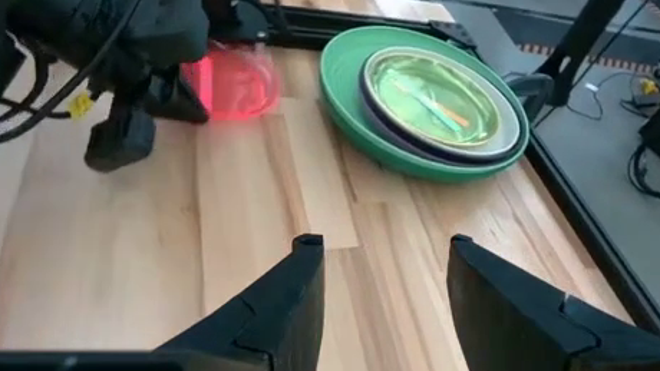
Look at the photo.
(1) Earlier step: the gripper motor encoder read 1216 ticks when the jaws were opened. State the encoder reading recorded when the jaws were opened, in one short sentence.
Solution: The encoder read 1216 ticks.
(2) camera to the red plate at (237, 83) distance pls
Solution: Somewhere near 20.4 inches.
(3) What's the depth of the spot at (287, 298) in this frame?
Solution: Its depth is about 2.9 inches.
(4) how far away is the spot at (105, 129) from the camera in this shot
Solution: The depth is 13.6 inches.
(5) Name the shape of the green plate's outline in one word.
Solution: Round
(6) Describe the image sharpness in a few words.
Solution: Slightly soft and blurry
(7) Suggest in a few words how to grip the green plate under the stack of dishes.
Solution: Pinch its rim, keeping it level
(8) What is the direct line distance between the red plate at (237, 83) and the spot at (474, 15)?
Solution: About 109.3 inches apart.
